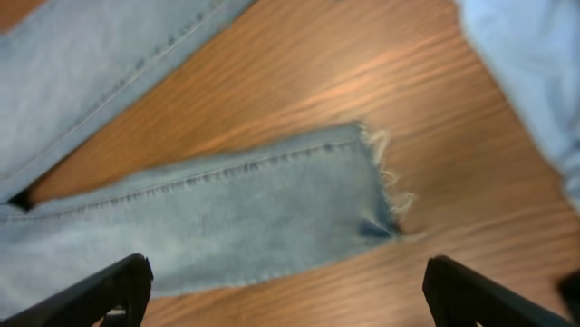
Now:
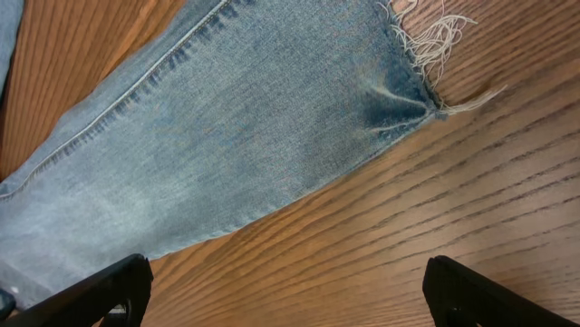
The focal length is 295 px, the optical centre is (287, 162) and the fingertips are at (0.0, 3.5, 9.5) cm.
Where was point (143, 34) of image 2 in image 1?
[227, 143]
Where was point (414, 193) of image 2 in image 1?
[377, 279]
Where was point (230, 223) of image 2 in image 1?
[250, 278]
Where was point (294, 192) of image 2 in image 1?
[306, 265]
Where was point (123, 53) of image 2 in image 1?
[207, 148]
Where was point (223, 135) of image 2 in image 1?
[266, 219]
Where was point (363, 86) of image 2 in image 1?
[361, 214]
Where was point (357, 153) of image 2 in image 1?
[351, 250]
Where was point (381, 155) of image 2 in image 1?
[364, 254]
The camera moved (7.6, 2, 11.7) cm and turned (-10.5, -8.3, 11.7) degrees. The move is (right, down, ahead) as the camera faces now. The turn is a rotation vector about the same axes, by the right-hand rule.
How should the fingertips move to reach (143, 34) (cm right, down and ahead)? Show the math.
In image 1: (227, 143)
Lens distortion: small
Corrected for the turn = (227, 143) rotated by (10.5, 8.3, -11.7) degrees = (261, 97)
Shift in x = 261 - 143 = 118 px
Pixels from centre = 261 - 287 = -26 px
Depth = (focal length * move right - pixels from centre * move ahead) / shift = (295 * 7.6 - (-26) * 11.7) / 118 = (2242 - (-304.2)) / 118 = 2546.2 / 118 = 21.6 cm
Right of the camera = (x - centre x) * depth / focal length = (143 - 287) * 21.6 / 295 = -10.5 cm
Down from the camera = (y - centre y) * depth / focal length = (34 - 162) * 21.6 / 295 = -9.4 cm
From the fingertips = (right, down, depth) - fingertips = (-10.5, -9.4, 21.6) - (0.0, 3.5, 9.5) = (-10.5, -12.9, 12.1) cm
Between the fingers? no
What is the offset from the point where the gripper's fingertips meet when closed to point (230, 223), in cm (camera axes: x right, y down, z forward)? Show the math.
In image 1: (250, 278)
Lens distortion: small
Corrected for the turn = (250, 278) rotated by (10.5, 8.3, -11.7) degrees = (311, 220)
Shift in x = 311 - 230 = 81 px
Pixels from centre = 311 - 287 = 24 px
Depth = (focal length * move right - pixels from centre * move ahead) / shift = (295 * 7.6 - 24 * 11.7) / 81 = (2242 - 280.8) / 81 = 1961.2 / 81 = 24.2 cm
Right of the camera = (x - centre x) * depth / focal length = (230 - 287) * 24.2 / 295 = -4.7 cm
Down from the camera = (y - centre y) * depth / focal length = (223 - 162) * 24.2 / 295 = 5.0 cm
From the fingertips = (right, down, depth) - fingertips = (-4.7, 5.0, 24.2) - (0.0, 3.5, 9.5) = (-4.7, 1.5, 14.7) cm
Between the fingers? no
